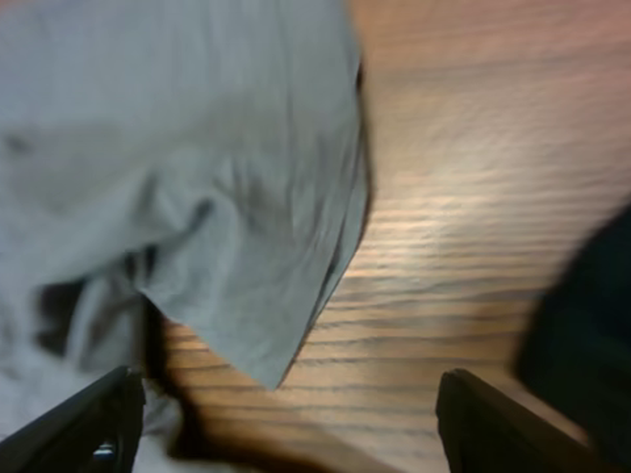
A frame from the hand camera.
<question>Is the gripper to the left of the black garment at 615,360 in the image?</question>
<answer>yes</answer>
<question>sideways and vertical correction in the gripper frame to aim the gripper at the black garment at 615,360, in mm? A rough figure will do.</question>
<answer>Move the gripper 113 mm right and 29 mm down.</answer>
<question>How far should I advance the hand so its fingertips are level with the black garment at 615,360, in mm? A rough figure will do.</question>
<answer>That'd be 44 mm.</answer>
